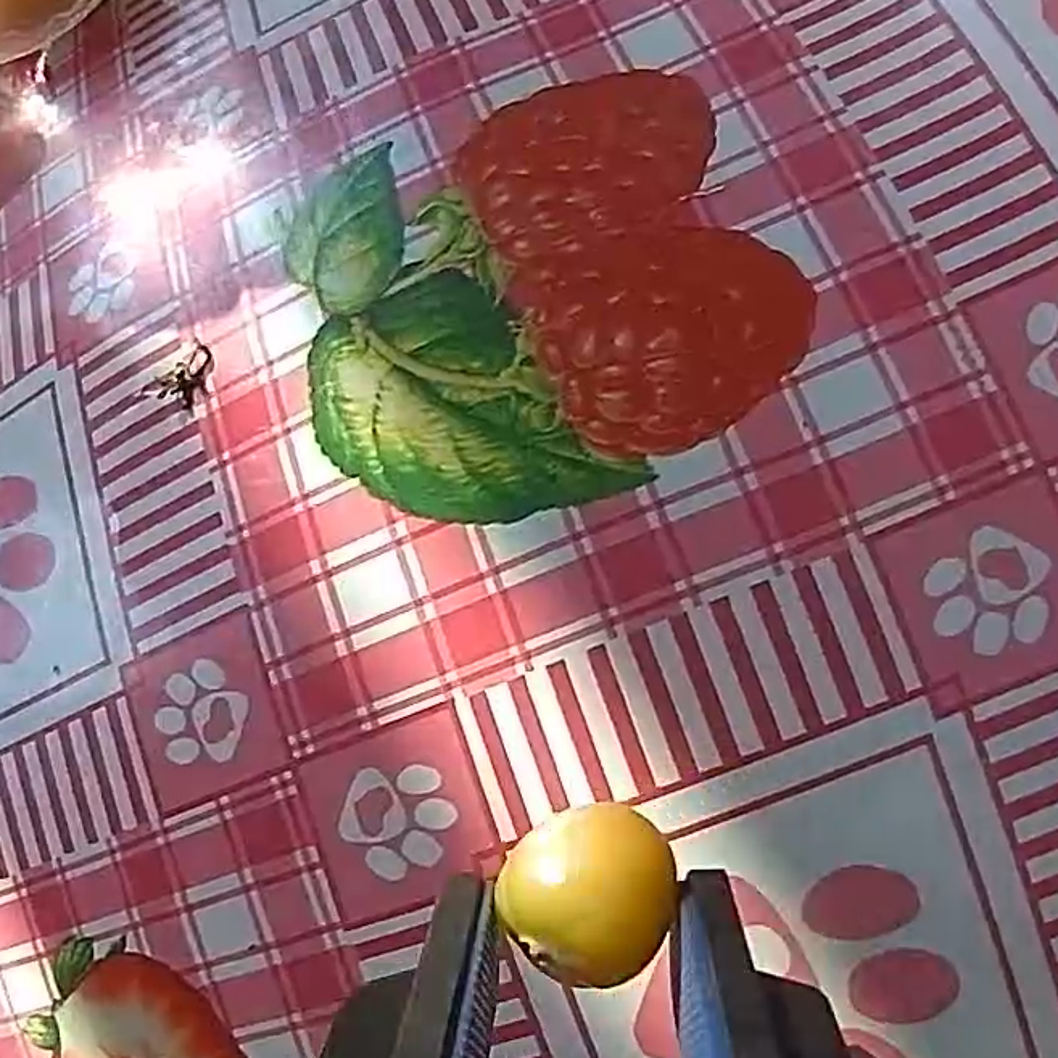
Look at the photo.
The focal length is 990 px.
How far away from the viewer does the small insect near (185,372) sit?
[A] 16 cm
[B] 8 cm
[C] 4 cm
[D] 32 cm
[A]
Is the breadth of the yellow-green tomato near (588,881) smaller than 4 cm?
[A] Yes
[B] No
[A]
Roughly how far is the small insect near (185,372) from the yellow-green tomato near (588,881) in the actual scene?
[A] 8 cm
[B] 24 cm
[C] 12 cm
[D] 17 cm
[C]
